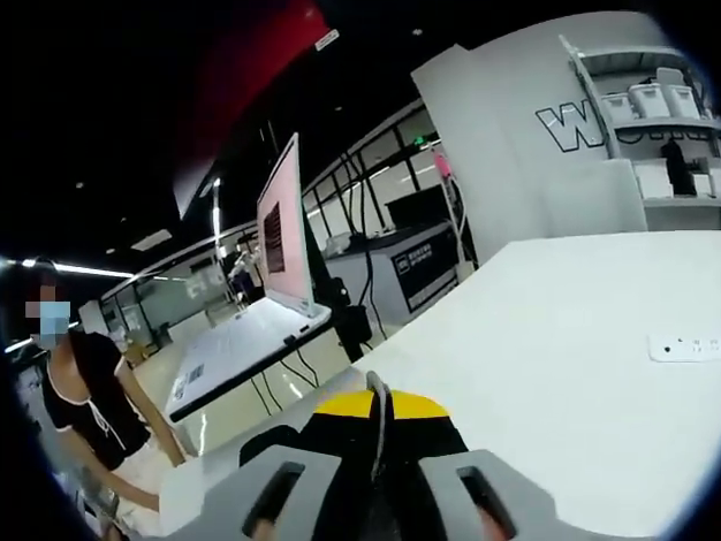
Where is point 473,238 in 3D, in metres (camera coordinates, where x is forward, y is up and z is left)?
(2.308, 0.336, -1.166)

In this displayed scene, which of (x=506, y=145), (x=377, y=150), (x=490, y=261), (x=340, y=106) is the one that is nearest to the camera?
(x=490, y=261)

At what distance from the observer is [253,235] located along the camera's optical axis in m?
6.05

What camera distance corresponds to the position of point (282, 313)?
385 millimetres

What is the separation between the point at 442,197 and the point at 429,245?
3.106 feet

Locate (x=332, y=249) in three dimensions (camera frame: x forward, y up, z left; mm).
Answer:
(3185, 281, 371)

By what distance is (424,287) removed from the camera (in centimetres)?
213.5

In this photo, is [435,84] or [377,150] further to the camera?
[377,150]

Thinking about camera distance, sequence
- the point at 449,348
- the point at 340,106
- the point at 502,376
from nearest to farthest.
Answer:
1. the point at 502,376
2. the point at 449,348
3. the point at 340,106

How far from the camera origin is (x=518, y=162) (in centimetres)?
169.0

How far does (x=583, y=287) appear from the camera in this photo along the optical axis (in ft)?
1.03

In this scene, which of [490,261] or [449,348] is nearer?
[449,348]

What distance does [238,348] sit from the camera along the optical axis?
31.3cm

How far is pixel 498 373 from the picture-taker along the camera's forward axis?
0.811ft

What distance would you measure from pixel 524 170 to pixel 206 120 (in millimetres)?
2297

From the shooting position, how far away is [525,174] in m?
1.68

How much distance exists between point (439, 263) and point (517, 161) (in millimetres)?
1260

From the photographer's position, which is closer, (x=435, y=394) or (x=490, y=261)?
(x=435, y=394)

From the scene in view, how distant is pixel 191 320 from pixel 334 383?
328.3 cm

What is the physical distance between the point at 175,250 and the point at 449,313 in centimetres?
657.1

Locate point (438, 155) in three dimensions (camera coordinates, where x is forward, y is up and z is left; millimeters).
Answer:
(2192, 1176, -773)

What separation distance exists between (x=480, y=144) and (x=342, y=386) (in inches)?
93.56

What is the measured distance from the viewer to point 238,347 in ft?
1.05
